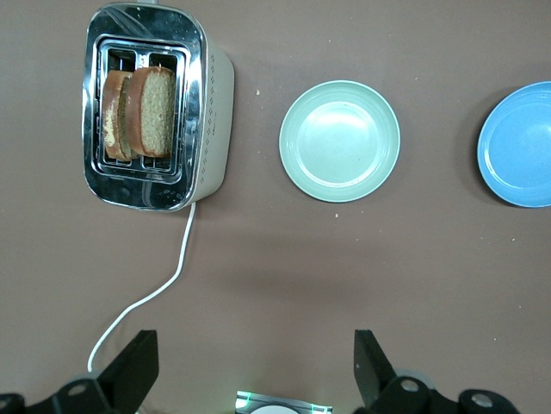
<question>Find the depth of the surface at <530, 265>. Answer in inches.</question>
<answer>The depth is 23.1 inches.</answer>
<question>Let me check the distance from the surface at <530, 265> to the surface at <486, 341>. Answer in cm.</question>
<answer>Somewhere around 16.3 centimeters.</answer>
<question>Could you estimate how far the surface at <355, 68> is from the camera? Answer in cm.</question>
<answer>That's 55.0 centimeters.</answer>
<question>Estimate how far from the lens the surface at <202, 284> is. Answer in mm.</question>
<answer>Roughly 643 millimeters.</answer>
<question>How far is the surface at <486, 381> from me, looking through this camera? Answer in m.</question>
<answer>I'd say 0.636 meters.</answer>
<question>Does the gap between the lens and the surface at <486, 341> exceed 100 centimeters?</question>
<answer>No.</answer>
